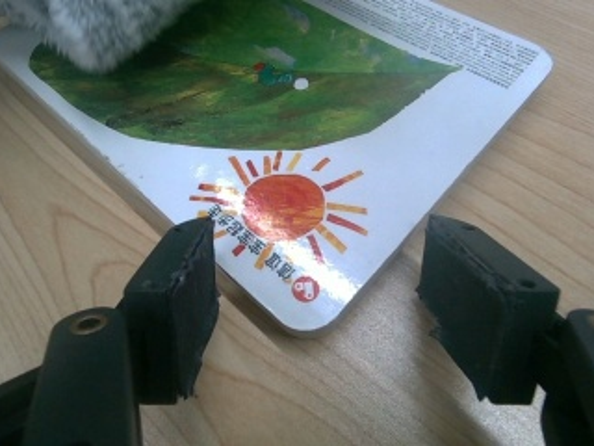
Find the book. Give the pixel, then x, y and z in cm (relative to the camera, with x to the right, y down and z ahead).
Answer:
(411, 158), at (3.3, -1.9, 12.0)

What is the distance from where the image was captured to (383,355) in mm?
102

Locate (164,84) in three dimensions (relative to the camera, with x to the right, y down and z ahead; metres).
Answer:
(-0.049, -0.051, 0.147)

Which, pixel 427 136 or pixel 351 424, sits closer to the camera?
pixel 351 424

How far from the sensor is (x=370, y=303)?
0.359ft

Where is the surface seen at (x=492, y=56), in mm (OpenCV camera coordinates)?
(66, -56, 138)

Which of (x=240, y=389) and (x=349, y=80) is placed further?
(x=349, y=80)

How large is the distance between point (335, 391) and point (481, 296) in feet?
0.153

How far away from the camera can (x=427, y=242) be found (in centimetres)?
8.8

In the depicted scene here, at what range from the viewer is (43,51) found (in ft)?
0.542

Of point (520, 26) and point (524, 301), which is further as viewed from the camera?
point (520, 26)

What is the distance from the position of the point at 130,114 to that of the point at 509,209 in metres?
0.128

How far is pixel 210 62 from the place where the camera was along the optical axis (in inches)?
5.95

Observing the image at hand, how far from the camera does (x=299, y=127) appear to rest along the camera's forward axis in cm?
12.9

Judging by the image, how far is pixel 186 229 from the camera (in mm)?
85

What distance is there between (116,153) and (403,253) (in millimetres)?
97

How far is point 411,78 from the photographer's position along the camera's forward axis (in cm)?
13.6

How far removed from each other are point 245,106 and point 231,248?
56 millimetres
